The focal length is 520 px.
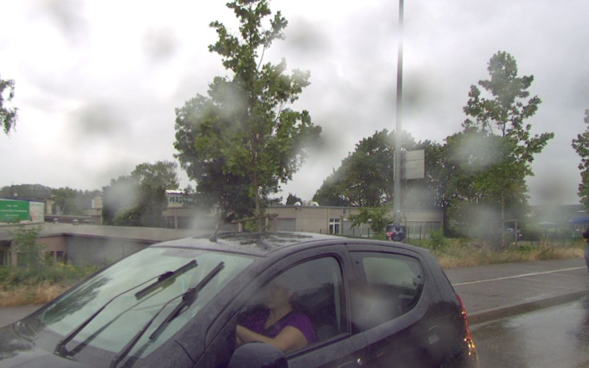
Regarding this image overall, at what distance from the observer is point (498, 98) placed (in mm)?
22736

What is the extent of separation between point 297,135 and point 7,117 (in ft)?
86.4

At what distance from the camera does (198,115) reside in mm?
11893

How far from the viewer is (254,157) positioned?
1286cm

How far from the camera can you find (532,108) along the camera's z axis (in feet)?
73.3

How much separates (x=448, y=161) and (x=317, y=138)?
73.4 m

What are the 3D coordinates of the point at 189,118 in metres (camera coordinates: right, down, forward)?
(-2.47, -1.46, 12.04)

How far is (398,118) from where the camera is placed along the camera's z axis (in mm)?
15171

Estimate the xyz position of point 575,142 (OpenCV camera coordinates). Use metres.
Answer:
(15.72, -2.16, 31.98)

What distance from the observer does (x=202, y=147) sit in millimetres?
12379

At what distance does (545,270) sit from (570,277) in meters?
1.73

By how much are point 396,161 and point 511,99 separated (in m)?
9.19

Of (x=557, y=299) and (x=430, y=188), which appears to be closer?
(x=557, y=299)

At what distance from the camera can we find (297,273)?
13.1ft

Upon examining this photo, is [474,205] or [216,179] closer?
[216,179]

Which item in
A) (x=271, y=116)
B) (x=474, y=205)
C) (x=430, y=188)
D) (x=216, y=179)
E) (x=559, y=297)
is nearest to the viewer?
(x=559, y=297)

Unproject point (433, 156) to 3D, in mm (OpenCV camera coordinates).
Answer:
(20337, -3819, 81464)

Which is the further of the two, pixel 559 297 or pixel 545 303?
pixel 559 297

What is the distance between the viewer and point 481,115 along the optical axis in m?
23.4

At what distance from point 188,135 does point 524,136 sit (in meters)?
28.1

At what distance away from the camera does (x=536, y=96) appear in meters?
22.1

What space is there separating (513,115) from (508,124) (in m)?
0.91

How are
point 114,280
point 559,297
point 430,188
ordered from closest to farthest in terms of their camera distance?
point 114,280, point 559,297, point 430,188
